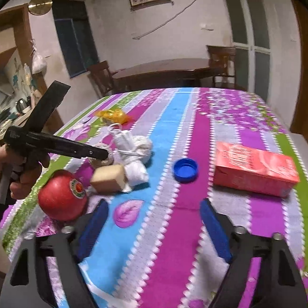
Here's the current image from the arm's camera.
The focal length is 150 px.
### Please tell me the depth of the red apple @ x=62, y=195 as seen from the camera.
approx. 0.155 m

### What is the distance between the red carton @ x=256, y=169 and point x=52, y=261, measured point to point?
approx. 0.305 m

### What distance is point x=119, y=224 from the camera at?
approx. 0.169 m

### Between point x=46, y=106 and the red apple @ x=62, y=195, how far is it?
approx. 0.121 m

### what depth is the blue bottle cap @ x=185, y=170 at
approx. 0.221 m

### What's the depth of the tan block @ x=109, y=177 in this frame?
approx. 0.196 m

